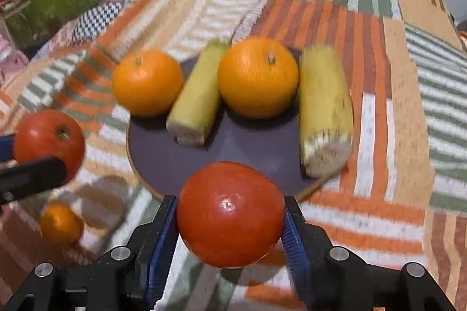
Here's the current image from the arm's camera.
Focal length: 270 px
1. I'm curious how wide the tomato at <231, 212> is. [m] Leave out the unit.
0.042
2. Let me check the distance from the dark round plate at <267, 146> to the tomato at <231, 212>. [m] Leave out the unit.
0.118
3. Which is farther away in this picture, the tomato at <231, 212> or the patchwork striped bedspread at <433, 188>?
patchwork striped bedspread
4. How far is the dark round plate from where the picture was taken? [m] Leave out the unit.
0.204
